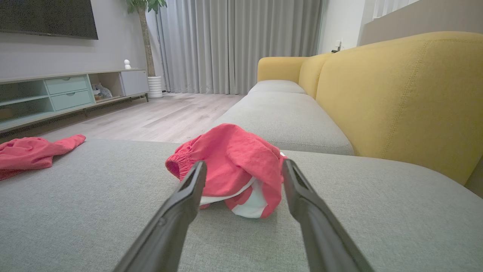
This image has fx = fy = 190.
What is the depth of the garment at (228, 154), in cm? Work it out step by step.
True size ~ 10.0 cm
Edges: (219, 201), (234, 125)
Size in the image = sqrt((234 - 219)**2 + (201 - 125)**2) = 77 px
Distance = focal length * true size / size in the image = 190 * 10.0 / 77 = 24.7 cm
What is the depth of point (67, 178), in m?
0.336
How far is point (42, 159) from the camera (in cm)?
37.1
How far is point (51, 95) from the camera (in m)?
1.619
